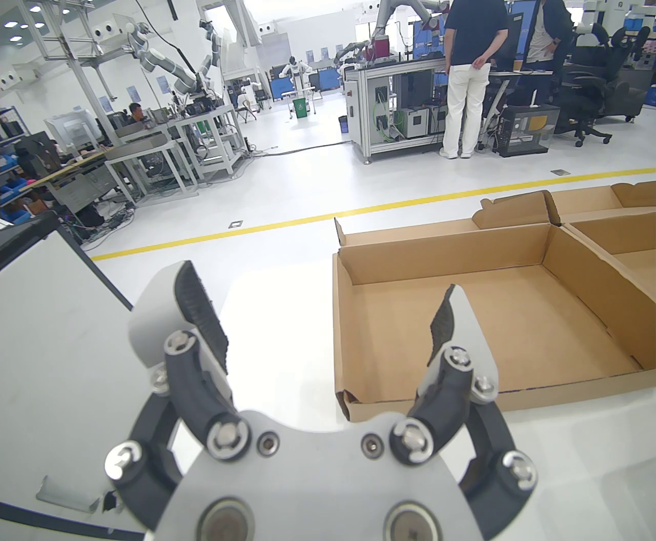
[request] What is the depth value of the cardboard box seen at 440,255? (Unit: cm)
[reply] Approximately 37.0 centimeters
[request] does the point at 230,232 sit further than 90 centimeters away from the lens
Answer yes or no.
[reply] Yes
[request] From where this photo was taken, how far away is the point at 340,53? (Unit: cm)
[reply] Approximately 341.5 centimeters
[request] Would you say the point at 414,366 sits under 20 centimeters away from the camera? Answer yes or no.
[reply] No
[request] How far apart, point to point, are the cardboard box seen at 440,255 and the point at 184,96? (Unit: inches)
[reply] Approximately 159.9 inches
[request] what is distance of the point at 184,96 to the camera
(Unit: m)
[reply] Approximately 3.078 meters
